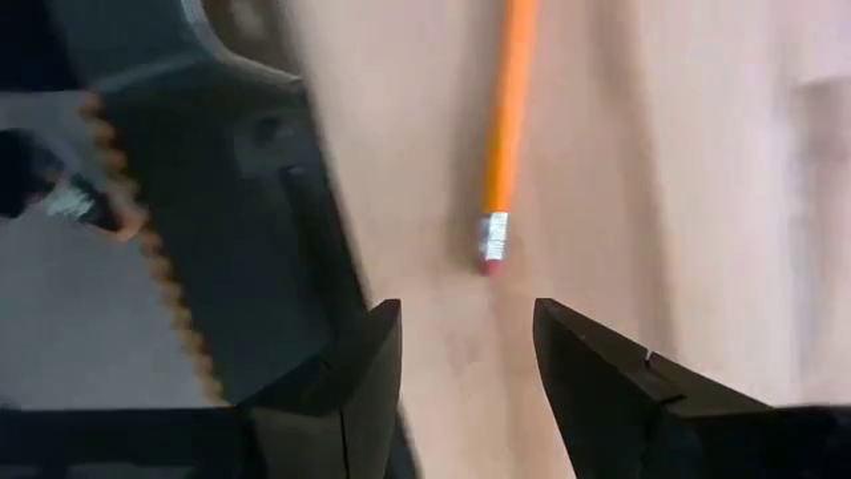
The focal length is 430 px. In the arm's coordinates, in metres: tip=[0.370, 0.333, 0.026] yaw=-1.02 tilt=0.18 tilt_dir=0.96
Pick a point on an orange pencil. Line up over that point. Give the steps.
Orange pencil: at (519, 28)
Where the gripper would land: (474, 287)
Error right in the picture ≈ 0.011 m
Error up in the picture ≈ 0.073 m
Picture right, in the arm's axes = (cos(yaw), sin(yaw)) = (cos(-1.02), sin(-1.02)) = (0.523, -0.852)
Picture up, in the arm's axes = (-sin(yaw), cos(yaw)) = (0.852, 0.523)
Move = error right × picture right + error up × picture up = 0.011 × (0.523, -0.852) + 0.073 × (0.852, 0.523) = (0.068, 0.029) m
New position = tip + move = (0.370, 0.333) + (0.068, 0.029) = (0.438, 0.362) m
Distance to move = √(0.068² + 0.029²) = 0.074 m
Lined up to begin with (within 0.02 m)? 0.074 ≥ 0.02, so no
